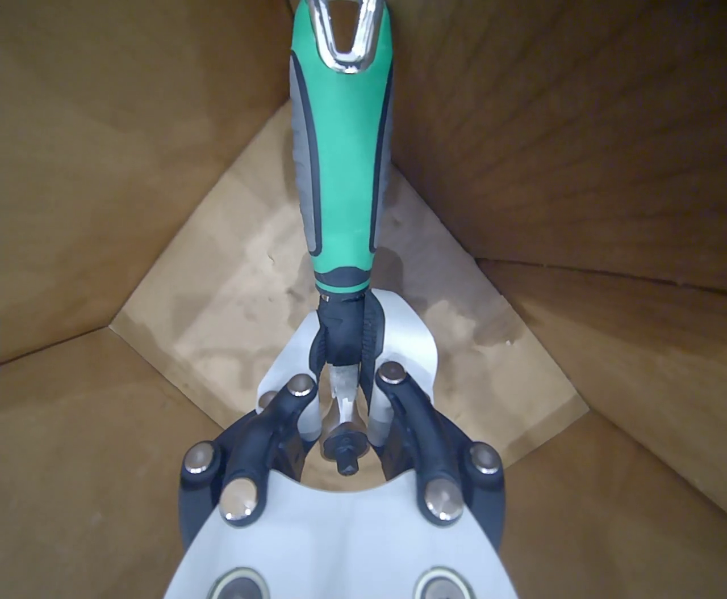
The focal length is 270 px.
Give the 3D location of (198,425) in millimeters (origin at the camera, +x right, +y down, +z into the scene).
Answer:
(-115, 88, 199)

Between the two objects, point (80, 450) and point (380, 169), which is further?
point (80, 450)

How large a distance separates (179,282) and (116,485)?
11.9 centimetres

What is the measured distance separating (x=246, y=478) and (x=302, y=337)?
0.189ft

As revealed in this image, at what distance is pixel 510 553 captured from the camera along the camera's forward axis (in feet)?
0.535

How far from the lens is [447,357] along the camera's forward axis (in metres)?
0.187

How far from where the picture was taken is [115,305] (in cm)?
17.9

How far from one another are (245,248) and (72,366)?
12.5 centimetres

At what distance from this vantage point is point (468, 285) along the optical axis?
0.175m

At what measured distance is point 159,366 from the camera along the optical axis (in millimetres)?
200

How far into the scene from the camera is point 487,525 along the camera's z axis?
5.5 cm

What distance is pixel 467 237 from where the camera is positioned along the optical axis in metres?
0.151

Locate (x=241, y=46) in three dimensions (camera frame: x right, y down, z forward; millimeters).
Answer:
(-43, -99, 95)

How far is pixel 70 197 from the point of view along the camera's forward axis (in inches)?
3.61

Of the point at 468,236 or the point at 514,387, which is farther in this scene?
the point at 514,387

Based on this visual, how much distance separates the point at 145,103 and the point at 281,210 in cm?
8.7

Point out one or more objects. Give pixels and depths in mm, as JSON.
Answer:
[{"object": "screwdriver", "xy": [343, 169], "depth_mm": 73}]

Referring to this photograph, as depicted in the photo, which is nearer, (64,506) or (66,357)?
(64,506)
